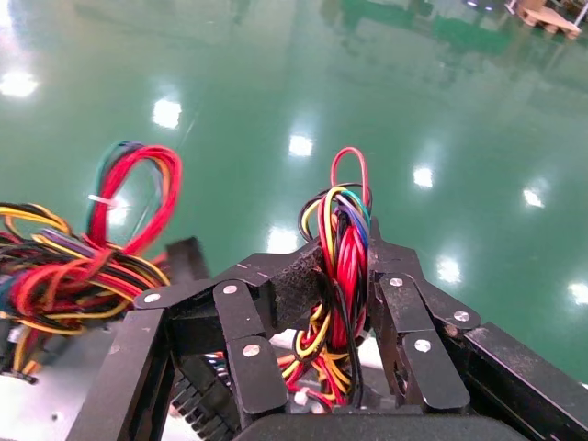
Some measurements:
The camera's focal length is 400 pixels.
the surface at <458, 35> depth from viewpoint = 3330mm.
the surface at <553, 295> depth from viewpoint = 1560mm.
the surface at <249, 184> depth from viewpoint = 1693mm.
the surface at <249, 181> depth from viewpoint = 1705mm.
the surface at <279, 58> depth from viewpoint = 2463mm.
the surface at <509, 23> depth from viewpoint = 3863mm.
